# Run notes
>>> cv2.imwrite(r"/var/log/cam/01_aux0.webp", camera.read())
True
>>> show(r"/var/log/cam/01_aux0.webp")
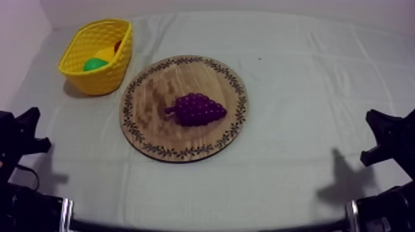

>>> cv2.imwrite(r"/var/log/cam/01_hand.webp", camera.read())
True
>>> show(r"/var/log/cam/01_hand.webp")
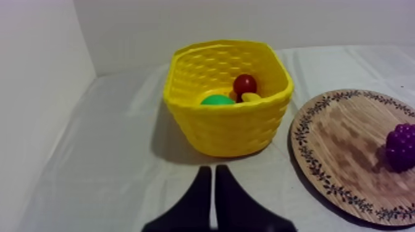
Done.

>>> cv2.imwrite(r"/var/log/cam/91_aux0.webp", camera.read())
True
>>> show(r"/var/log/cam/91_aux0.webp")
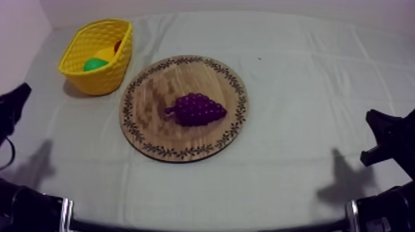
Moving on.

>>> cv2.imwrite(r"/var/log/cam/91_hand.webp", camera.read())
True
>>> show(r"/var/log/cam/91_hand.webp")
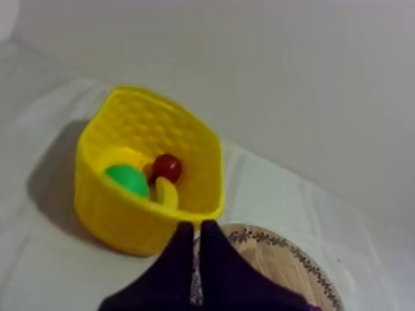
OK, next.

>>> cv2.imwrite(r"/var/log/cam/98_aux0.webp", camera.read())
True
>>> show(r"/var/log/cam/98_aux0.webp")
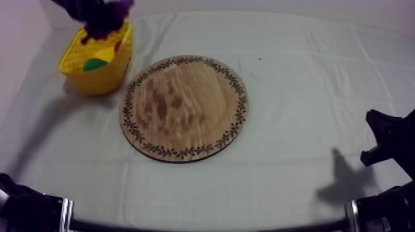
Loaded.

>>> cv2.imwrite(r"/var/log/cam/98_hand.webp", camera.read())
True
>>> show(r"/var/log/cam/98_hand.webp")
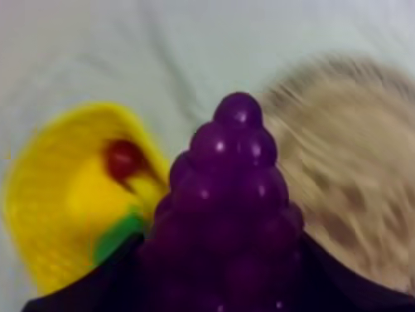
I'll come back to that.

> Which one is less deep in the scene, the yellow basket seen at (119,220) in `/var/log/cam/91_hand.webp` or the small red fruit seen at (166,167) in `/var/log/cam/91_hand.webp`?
yellow basket
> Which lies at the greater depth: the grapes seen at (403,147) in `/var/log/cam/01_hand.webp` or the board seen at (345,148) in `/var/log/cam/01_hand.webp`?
board
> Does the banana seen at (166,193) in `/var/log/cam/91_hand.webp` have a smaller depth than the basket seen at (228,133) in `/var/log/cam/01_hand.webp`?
no
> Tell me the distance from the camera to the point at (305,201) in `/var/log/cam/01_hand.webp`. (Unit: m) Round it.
0.28
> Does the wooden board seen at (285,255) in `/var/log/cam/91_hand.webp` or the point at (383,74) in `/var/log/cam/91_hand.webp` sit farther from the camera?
point at (383,74) in `/var/log/cam/91_hand.webp`
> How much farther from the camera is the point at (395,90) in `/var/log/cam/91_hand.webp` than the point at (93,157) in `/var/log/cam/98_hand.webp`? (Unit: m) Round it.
0.26
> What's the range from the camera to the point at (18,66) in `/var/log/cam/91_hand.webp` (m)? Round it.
0.53
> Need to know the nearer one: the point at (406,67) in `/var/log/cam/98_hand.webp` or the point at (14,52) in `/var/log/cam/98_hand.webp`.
point at (406,67) in `/var/log/cam/98_hand.webp`
